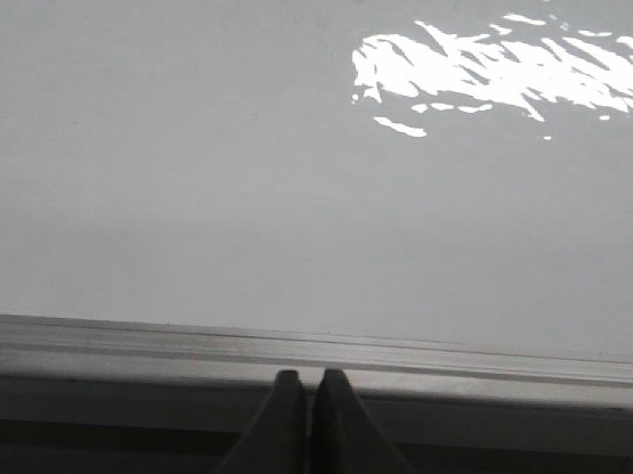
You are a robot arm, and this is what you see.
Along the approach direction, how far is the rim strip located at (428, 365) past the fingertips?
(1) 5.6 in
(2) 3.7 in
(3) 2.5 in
3
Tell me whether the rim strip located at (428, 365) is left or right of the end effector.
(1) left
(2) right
2
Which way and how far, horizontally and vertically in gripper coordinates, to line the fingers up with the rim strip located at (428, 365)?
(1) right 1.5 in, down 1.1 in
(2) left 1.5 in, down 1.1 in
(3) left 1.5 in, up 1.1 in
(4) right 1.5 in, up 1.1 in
1
